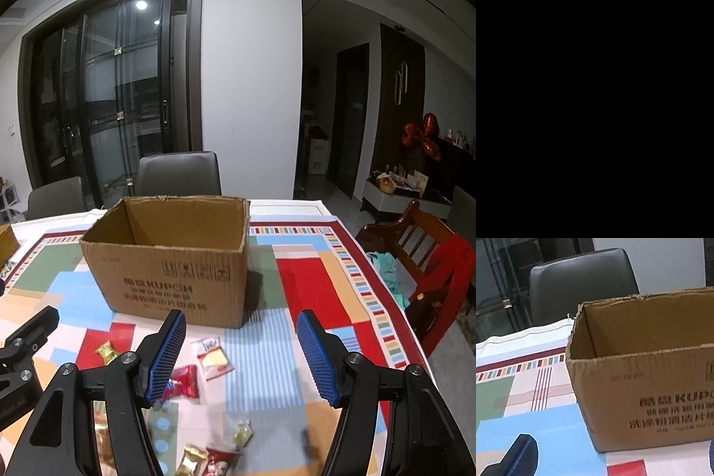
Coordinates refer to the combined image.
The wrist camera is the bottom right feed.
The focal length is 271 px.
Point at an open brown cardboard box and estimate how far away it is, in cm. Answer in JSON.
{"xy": [677, 384], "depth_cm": 26.8}
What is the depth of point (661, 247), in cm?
131.9
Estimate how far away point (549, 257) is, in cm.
137.3
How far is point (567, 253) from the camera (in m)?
1.376
